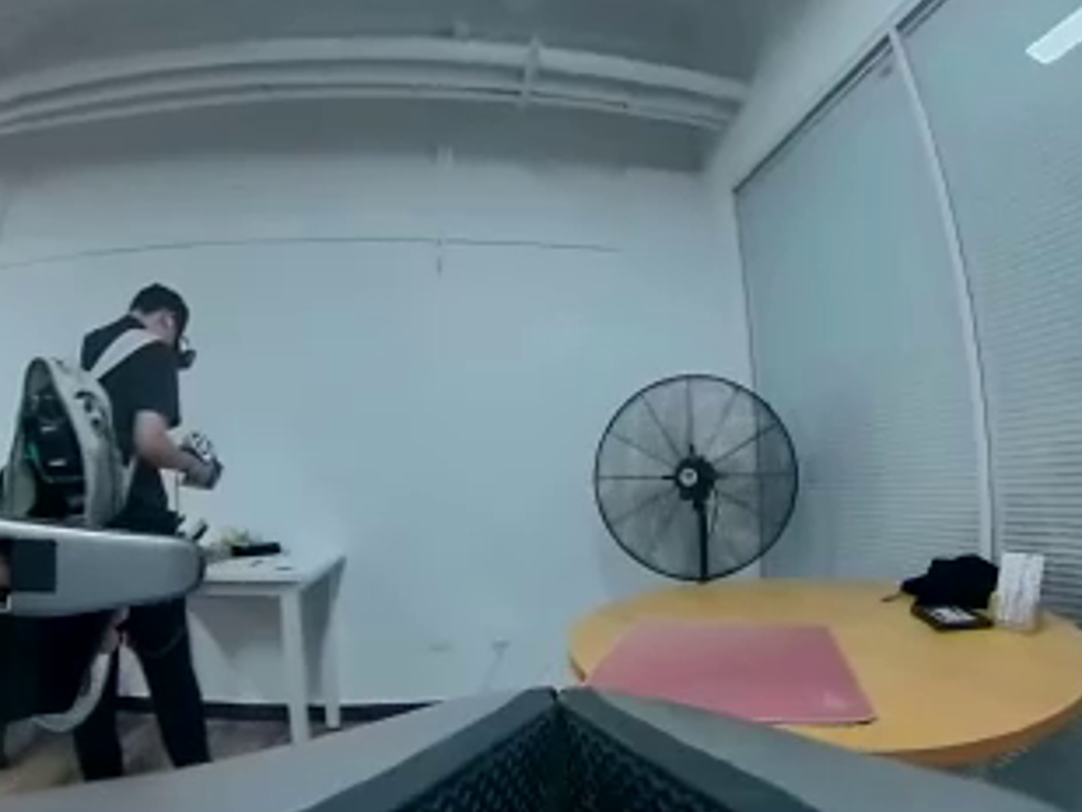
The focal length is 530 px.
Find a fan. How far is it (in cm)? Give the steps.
Position in the image: (698, 463)
Endpoints: (597, 477), (796, 477)
Size in pixels = 796 - 597 = 199 px
True size ≈ 74.8 cm
Depth = focal length * true size / size in pixels = 530 * 74.8 / 199 = 199.2 cm
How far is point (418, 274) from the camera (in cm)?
215.0
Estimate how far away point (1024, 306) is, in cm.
96.8
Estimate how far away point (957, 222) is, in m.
1.126
